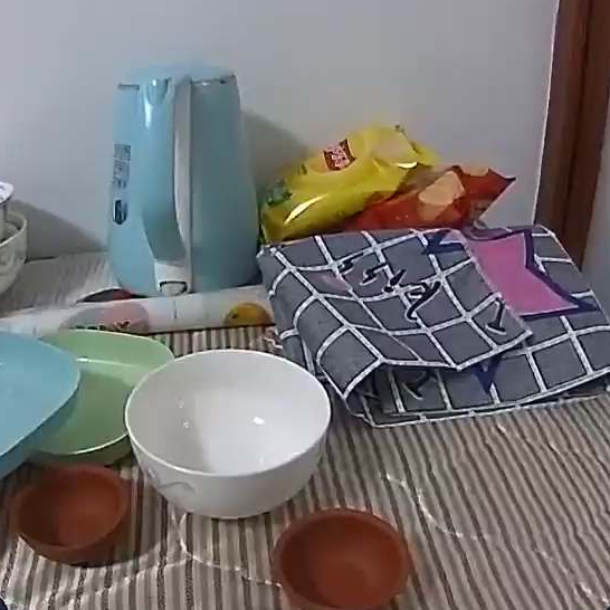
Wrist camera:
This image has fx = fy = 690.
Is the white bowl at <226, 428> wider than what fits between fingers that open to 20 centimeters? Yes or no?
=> No.
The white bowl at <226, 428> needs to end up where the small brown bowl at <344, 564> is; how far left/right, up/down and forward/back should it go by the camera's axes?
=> Right by 7.4 centimeters, down by 7.4 centimeters, back by 7.0 centimeters.
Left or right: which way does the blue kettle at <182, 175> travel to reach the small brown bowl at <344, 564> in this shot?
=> Right.
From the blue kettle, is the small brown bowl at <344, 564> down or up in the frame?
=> Down.
